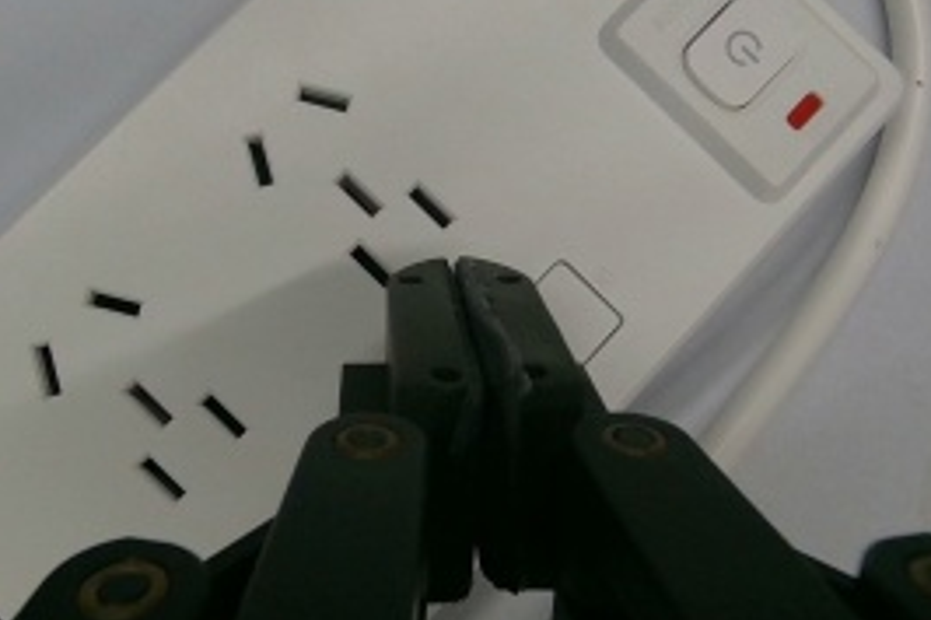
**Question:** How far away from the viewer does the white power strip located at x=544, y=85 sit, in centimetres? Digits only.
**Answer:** 11.6

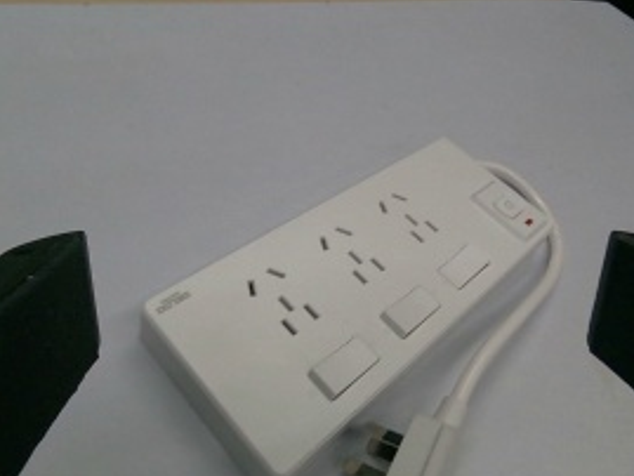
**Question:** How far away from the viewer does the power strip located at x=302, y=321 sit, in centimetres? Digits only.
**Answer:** 21.3

